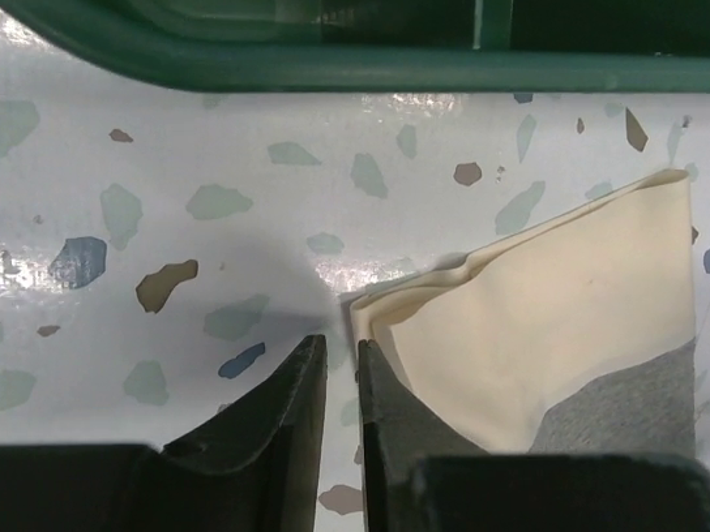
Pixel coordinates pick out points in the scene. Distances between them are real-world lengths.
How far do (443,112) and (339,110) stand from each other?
0.033 metres

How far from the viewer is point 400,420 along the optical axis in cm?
8.6

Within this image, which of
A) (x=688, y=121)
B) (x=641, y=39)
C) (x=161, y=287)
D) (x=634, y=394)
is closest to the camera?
(x=641, y=39)

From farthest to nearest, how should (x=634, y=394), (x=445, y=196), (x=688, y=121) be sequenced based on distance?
(x=634, y=394) → (x=688, y=121) → (x=445, y=196)

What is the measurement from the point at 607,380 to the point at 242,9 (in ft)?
0.651

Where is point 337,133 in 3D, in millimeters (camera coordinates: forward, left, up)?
(147, 5, 38)

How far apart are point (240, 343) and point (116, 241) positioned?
0.046 metres

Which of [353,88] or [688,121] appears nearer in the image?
[353,88]

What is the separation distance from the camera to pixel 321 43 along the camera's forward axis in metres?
0.136

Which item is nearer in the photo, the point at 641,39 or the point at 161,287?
the point at 641,39

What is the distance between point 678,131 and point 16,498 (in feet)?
0.736

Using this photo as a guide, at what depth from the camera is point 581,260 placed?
19.1 centimetres

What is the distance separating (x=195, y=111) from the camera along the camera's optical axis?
133 millimetres

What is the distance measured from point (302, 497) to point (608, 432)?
0.180m

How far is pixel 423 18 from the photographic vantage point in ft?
0.466

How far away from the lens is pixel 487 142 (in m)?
0.164

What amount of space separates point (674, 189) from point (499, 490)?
0.209 meters

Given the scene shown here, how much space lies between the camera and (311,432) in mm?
106

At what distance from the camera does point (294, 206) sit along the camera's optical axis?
14.9 cm

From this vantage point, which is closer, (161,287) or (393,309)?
(161,287)

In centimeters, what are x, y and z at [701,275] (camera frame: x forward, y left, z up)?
(21.9, -15.4, -0.4)

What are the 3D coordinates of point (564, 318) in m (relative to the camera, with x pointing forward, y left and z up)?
(0.197, -0.082, -0.021)

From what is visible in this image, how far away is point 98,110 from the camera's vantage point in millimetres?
126
